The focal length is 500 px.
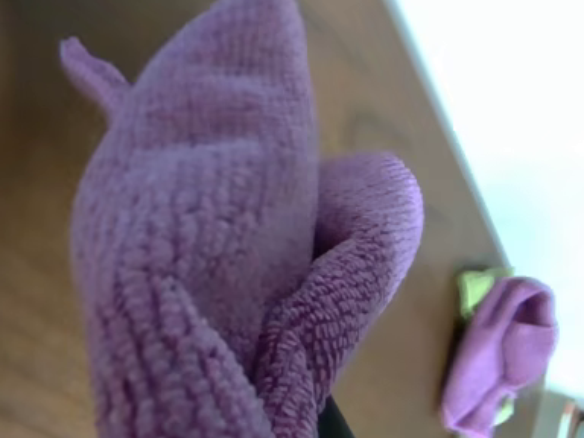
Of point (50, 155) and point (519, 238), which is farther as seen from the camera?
point (519, 238)

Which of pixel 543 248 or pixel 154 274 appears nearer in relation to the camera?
pixel 154 274

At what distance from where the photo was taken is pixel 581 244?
597 millimetres

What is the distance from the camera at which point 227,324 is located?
9.1 centimetres

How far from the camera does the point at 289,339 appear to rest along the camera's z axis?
0.318 ft

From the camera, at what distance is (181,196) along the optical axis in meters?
0.089

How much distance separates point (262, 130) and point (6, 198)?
0.109 m

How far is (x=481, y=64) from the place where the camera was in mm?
415

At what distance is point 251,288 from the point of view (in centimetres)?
9.7

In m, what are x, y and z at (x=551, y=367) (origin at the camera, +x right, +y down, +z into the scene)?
(0.507, 0.291, 0.999)

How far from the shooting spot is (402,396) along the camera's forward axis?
0.436m

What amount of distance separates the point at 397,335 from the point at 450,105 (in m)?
0.211

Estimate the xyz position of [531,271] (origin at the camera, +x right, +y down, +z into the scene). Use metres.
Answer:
(0.326, 0.071, 0.693)

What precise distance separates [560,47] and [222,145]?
0.373 m

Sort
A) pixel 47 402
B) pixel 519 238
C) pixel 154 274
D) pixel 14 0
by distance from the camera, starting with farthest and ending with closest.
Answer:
pixel 519 238
pixel 47 402
pixel 14 0
pixel 154 274

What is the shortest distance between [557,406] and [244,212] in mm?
1292

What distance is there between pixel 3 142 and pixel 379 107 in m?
0.257

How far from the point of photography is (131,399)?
0.231 ft

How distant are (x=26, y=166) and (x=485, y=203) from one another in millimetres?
517

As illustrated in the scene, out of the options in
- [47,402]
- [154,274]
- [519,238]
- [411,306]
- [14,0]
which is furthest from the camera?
[519,238]

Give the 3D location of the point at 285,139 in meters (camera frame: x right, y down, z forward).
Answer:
(-0.002, -0.018, 0.109)

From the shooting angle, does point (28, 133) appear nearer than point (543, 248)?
Yes

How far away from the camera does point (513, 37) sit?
15.17 inches
